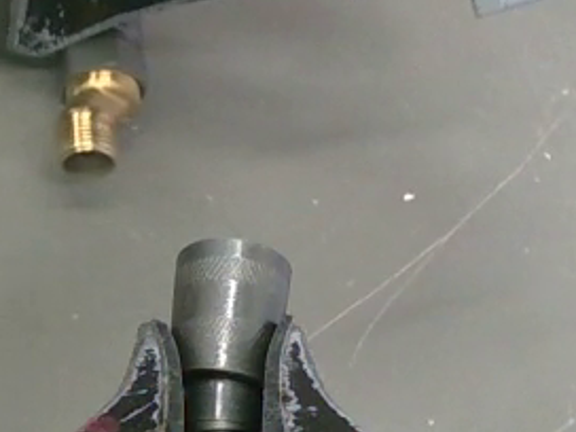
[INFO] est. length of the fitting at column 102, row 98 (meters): 0.034
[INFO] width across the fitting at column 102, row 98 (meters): 0.022
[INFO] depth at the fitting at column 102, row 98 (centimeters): 26.7
